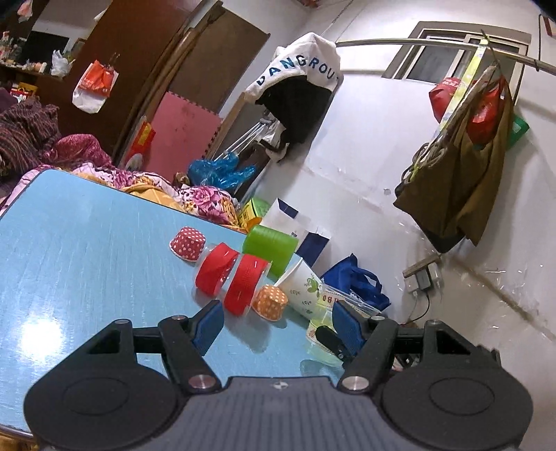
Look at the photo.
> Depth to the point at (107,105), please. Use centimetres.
153.9
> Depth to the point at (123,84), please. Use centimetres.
151.3
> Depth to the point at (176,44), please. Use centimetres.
170.8
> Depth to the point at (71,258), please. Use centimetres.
18.2
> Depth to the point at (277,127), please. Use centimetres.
134.2
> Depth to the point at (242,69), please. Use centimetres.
231.2
